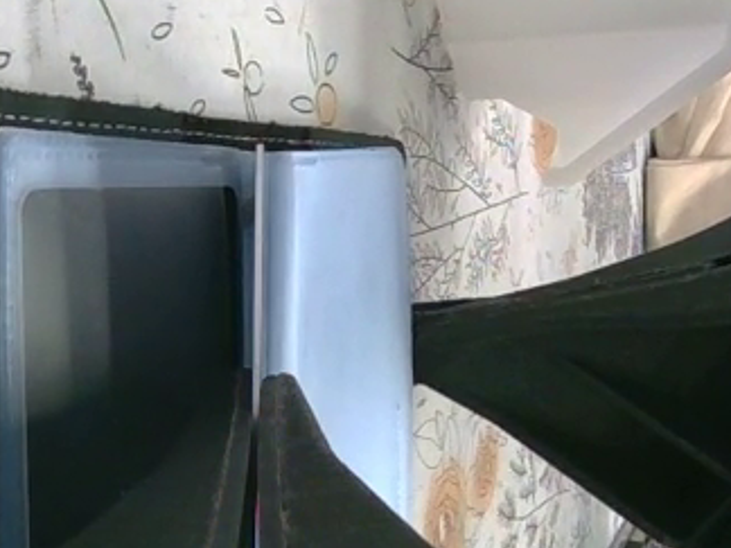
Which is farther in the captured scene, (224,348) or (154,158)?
(224,348)

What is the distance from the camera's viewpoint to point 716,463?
221 mm

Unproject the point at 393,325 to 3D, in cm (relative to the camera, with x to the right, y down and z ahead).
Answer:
(0.6, 1.2, 21.9)

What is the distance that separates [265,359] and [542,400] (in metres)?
0.086

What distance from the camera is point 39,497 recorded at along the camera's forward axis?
0.115 metres

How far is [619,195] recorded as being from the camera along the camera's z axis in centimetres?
54.3

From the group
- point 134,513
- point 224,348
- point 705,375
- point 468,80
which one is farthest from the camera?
point 468,80

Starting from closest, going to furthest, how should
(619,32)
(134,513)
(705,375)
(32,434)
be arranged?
(134,513)
(32,434)
(705,375)
(619,32)

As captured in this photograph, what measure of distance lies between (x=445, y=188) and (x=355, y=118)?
6.5 centimetres

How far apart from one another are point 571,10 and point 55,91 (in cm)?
15.5

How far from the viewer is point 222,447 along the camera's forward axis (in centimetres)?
10.8

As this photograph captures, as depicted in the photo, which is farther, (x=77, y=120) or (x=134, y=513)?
(x=77, y=120)

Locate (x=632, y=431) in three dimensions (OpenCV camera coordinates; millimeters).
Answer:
(60, 36, 225)

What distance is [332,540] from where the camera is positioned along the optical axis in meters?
0.083

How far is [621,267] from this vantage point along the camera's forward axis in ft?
0.750

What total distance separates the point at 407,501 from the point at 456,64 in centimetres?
12.4

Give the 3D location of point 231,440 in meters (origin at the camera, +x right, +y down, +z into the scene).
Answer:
(-0.016, 0.019, 0.111)

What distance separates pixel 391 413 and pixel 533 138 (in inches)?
7.04

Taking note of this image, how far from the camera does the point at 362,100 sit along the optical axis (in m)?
0.226

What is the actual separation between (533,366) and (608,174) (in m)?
0.306

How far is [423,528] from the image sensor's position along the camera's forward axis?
10.94 inches

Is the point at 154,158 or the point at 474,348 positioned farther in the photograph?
the point at 474,348

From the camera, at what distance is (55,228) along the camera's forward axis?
0.383ft
